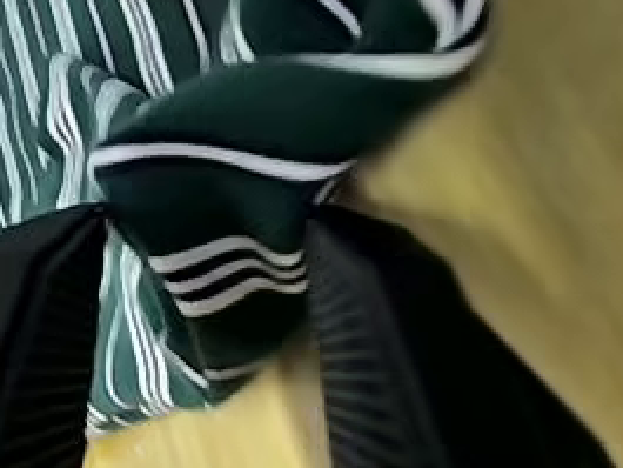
The image puts pixel (151, 22) at a depth of 16 centimeters.
The depth at pixel (283, 360) is 13 centimeters.
The actual distance between pixel (19, 67) and pixel (283, 360) is close to 15 centimeters.
The actual distance between pixel (151, 22) and pixel (24, 170) is close to 10 centimeters.
